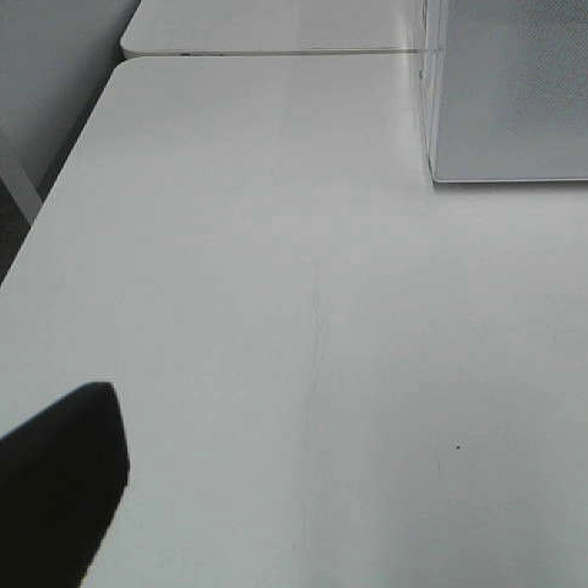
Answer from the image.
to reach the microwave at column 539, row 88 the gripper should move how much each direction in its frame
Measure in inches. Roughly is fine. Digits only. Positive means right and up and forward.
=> [5, 1, 15]
